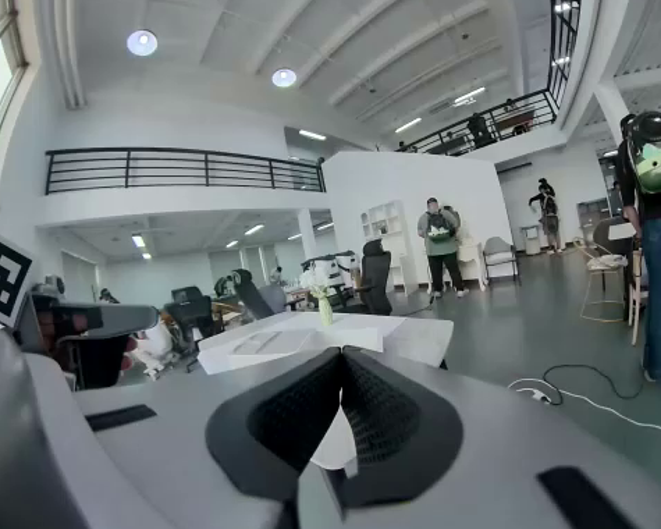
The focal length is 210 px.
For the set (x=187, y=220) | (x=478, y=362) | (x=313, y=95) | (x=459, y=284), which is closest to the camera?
(x=478, y=362)

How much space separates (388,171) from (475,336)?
3.566m

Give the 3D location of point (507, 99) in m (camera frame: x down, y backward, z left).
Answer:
(-5.802, -4.699, -6.358)

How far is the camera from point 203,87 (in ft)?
11.219

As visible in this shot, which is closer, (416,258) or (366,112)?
(416,258)

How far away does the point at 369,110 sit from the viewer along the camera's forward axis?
20.304 ft

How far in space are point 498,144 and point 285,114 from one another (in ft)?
18.186

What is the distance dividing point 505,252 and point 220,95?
677.8 cm

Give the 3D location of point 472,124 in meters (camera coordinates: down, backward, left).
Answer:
(-3.659, -4.147, -3.773)

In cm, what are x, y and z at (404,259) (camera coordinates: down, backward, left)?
(-7.9, -402.8, -146.2)

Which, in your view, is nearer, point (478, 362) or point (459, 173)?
point (478, 362)

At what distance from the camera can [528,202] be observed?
405.5cm

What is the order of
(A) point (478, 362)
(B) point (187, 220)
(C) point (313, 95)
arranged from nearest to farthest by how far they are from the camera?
1. (A) point (478, 362)
2. (B) point (187, 220)
3. (C) point (313, 95)

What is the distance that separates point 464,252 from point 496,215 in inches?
36.12

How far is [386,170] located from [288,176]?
2.296 m

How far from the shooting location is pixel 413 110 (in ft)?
20.849

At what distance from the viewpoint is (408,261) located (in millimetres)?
4105

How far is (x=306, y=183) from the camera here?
5.158m

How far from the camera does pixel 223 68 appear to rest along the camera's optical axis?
141.65 inches

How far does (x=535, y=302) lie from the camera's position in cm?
197.7

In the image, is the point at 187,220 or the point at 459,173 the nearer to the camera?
the point at 459,173

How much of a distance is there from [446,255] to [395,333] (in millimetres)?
2911

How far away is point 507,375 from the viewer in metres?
1.168
